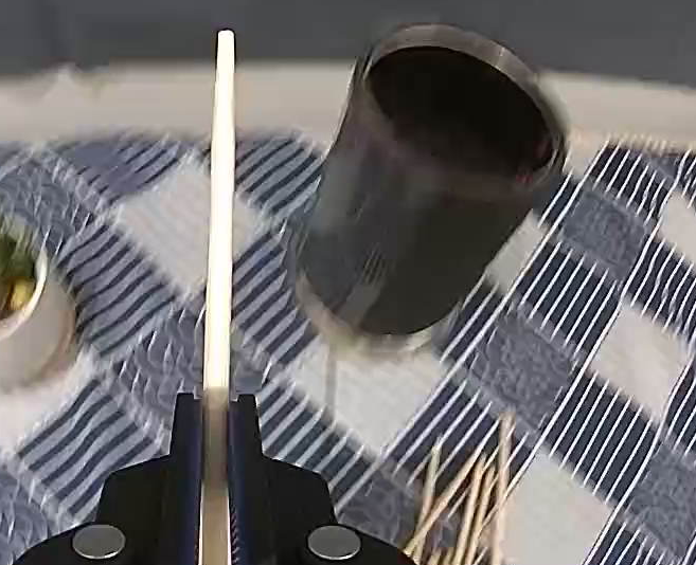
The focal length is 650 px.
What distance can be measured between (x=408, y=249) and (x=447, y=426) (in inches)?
5.26

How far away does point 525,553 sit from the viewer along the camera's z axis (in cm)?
35.7

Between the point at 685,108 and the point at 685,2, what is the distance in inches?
6.28

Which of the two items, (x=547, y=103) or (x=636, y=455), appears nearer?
(x=547, y=103)

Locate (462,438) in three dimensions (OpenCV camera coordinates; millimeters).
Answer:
(71, 93, 382)

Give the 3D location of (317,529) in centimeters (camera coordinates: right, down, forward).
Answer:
(-0.3, 3.2, 8.0)

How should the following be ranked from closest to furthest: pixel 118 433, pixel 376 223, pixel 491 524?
pixel 376 223 → pixel 118 433 → pixel 491 524

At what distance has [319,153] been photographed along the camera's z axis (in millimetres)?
458

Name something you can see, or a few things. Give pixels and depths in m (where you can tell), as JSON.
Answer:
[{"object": "blue-and-white checked table", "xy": [686, 368], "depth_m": 0.447}, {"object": "pale wooden chopstick", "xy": [219, 222]}, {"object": "dark cylindrical holder", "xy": [428, 190], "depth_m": 0.267}]

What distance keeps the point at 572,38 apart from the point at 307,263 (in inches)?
12.74

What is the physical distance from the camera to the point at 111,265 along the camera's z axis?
376mm

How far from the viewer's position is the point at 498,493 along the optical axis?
1.216ft

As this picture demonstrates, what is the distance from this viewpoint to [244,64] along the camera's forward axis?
47.0 centimetres

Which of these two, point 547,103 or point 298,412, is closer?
point 547,103

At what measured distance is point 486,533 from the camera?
0.357 metres

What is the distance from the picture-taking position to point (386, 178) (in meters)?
0.277

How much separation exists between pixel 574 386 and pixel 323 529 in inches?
14.74

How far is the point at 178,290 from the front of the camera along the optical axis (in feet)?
1.248
